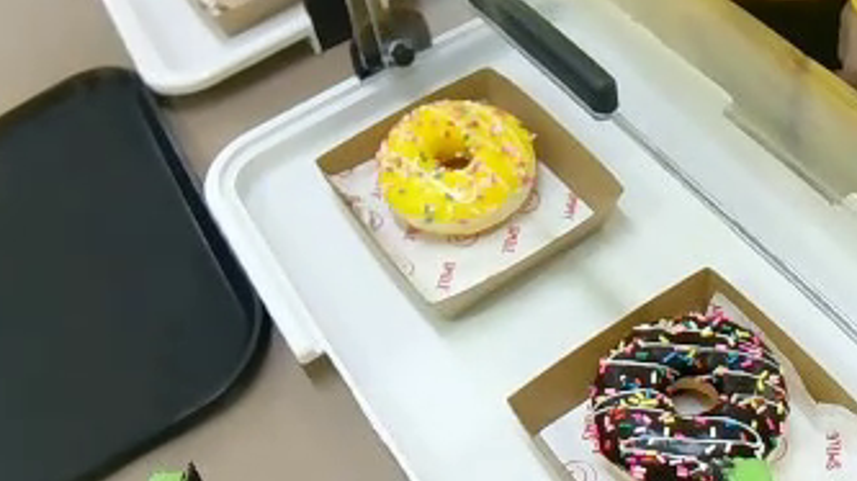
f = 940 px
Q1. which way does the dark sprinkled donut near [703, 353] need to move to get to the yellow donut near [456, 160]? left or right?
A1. left

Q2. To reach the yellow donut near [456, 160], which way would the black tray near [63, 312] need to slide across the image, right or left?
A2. right

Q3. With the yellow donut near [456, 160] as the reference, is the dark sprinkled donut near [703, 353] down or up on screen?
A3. down

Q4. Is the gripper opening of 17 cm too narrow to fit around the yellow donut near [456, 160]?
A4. no

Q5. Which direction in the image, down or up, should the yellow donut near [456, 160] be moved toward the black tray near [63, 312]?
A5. down

